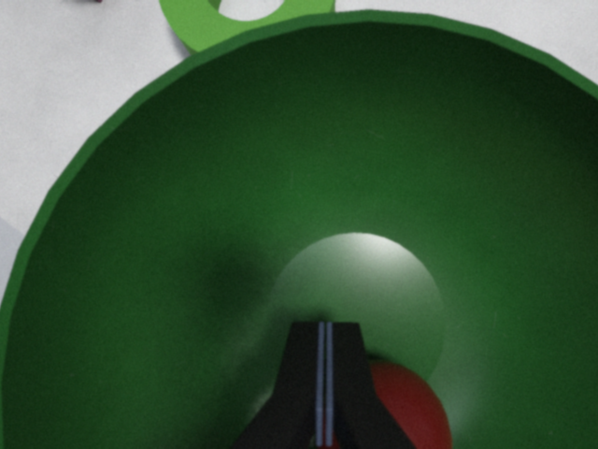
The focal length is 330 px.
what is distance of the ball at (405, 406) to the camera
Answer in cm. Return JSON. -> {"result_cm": 8.3}
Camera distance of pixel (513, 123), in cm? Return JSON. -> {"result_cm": 8.8}
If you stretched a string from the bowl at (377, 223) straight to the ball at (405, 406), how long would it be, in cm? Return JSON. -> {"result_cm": 6.2}
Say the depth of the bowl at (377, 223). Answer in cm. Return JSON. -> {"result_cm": 12.2}
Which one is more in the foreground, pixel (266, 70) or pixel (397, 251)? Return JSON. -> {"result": "pixel (266, 70)"}
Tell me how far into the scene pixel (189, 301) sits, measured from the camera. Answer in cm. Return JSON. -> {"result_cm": 11.6}
